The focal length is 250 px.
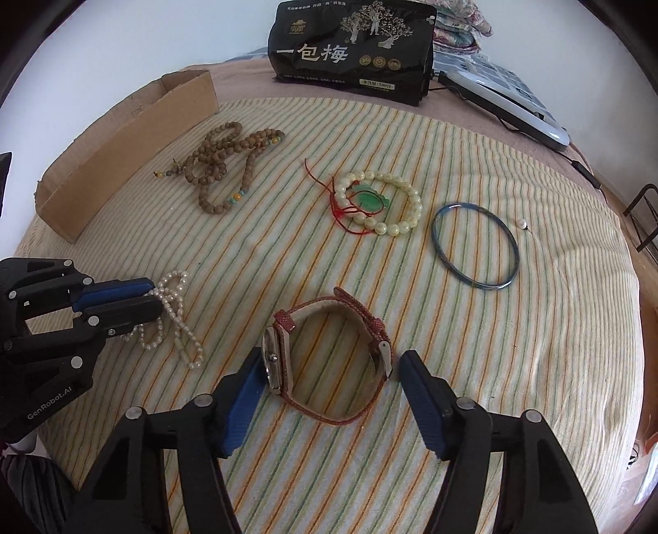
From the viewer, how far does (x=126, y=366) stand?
0.115 metres

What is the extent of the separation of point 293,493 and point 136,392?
10.7 cm

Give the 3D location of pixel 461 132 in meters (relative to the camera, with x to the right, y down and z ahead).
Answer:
(0.145, -0.171, 0.216)

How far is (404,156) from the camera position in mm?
187

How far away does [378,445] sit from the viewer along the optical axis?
0.333ft

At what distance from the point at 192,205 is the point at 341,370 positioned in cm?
16.0

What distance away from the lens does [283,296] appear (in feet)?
0.444

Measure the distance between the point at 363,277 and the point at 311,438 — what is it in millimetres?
88

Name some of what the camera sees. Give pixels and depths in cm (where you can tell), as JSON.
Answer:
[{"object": "pale bead bracelet", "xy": [381, 203]}, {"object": "thin dark bangle", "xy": [475, 247]}, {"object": "watch", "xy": [329, 357], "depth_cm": 12.1}, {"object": "single small pearl", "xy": [522, 224], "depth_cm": 15.4}]

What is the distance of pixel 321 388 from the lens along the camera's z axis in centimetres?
11.5

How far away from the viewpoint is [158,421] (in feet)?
0.200

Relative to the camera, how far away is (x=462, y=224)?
0.512ft

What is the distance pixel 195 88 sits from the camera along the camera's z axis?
0.193 m

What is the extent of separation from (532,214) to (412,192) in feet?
0.393

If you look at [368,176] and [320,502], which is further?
[368,176]

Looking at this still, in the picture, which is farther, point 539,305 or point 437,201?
point 437,201

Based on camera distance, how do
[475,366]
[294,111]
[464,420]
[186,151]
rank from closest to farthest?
1. [464,420]
2. [475,366]
3. [186,151]
4. [294,111]

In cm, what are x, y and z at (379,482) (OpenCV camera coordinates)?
(2.3, 9.5, 9.2)
